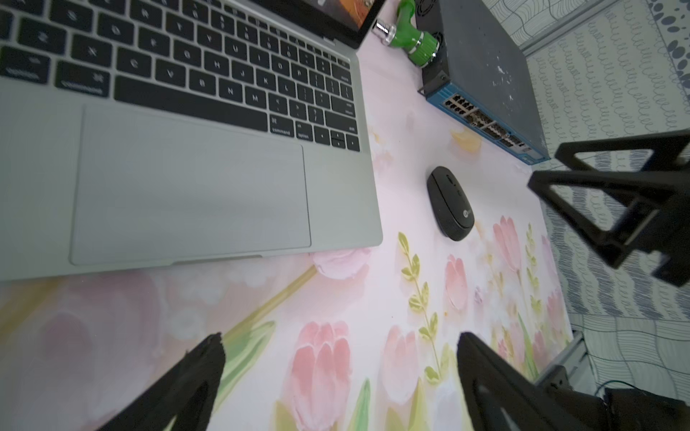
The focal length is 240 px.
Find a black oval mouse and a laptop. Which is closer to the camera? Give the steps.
Black oval mouse: at (451, 207), depth ≈ 31.3 cm
Laptop: at (185, 142), depth ≈ 16.3 cm
Comparison: 16.3 < 31.3
Closer: laptop
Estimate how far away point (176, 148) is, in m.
0.159
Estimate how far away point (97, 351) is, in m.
0.126
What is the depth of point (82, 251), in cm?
12.5
